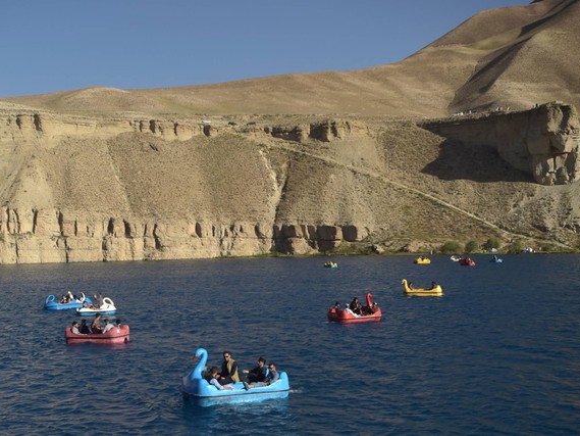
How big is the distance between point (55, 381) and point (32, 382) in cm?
84

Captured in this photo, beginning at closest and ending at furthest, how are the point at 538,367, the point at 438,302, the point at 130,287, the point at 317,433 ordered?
the point at 317,433 < the point at 538,367 < the point at 438,302 < the point at 130,287

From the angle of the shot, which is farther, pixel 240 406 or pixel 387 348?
pixel 387 348

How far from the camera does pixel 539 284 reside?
191 feet

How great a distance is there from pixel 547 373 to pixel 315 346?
408 inches

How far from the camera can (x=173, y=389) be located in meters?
27.2

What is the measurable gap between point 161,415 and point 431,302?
28737mm

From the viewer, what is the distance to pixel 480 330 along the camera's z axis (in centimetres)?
3826

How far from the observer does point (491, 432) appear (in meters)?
22.1

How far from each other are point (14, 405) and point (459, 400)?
14543mm

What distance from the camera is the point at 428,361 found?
31.0 meters

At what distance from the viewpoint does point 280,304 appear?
163ft

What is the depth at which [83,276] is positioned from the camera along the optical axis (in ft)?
240

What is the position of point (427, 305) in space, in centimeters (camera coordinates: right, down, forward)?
(854, 544, 4844)

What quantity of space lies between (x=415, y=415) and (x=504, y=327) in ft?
54.7

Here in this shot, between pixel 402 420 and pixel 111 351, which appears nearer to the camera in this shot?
pixel 402 420

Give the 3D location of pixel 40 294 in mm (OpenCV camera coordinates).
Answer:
(-18844, 5771, 58363)

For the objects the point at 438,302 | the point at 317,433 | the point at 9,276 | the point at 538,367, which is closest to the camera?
the point at 317,433

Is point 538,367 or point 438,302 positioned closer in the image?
point 538,367

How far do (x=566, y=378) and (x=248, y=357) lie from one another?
12.2 meters

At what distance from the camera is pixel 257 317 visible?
44.4m

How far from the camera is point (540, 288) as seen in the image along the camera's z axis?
5548 cm

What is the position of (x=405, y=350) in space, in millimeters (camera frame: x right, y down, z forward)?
(4946, 5693, 33499)
